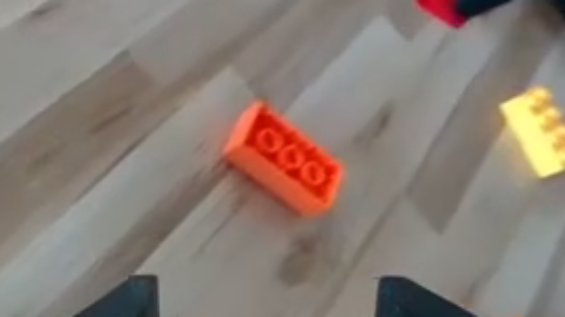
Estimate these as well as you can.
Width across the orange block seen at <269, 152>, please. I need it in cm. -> Close to 3.7 cm.
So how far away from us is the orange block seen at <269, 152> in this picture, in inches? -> About 14.6 in.
